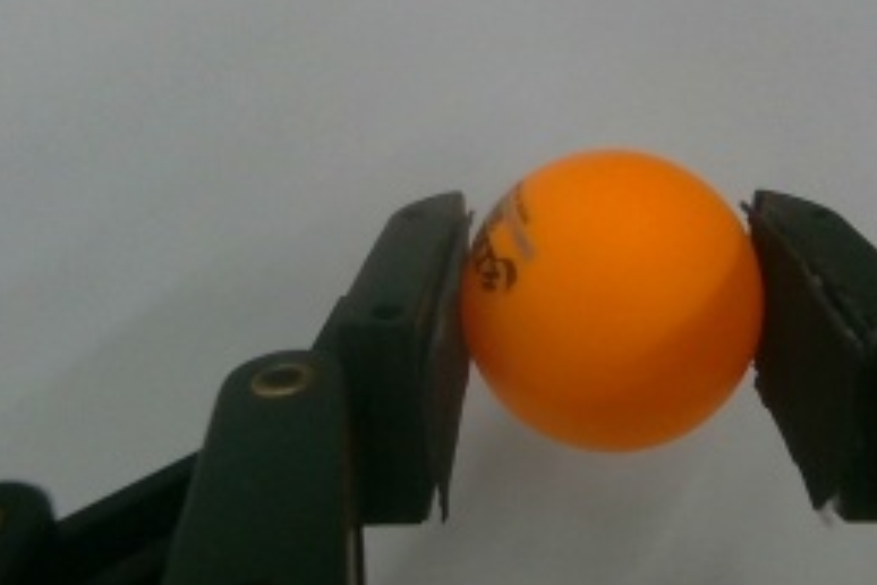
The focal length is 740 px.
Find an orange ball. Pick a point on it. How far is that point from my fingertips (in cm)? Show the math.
Where the fingertips would meet: at (600, 256), depth ≈ 11.4 cm
Orange ball: at (610, 273), depth ≈ 7.3 cm
Ahead = object depth - fingertip depth = 7.3 - 11.4 = -4.1 cm
Right of the fingertips ≈ -0.2 cm
Down from the fingertips ≈ -0.1 cm
Distance = √(ahead² + right² + down²) = √((-4.1)² + (-0.2)² + (-0.1)²) = 4.1 cm
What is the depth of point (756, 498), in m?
0.145
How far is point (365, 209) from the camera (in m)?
0.161
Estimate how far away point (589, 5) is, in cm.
21.1
